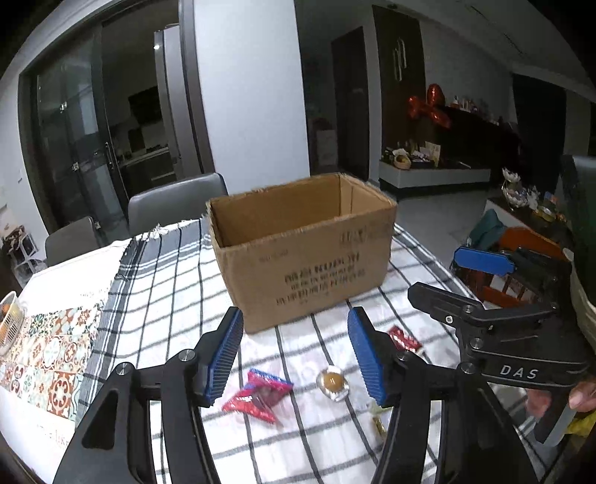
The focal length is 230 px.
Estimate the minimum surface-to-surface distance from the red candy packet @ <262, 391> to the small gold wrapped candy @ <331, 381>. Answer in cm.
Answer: 3.1cm
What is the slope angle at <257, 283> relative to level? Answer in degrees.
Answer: 88 degrees
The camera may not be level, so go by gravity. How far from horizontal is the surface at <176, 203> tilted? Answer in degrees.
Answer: 58 degrees
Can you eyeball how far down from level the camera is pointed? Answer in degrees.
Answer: 34 degrees
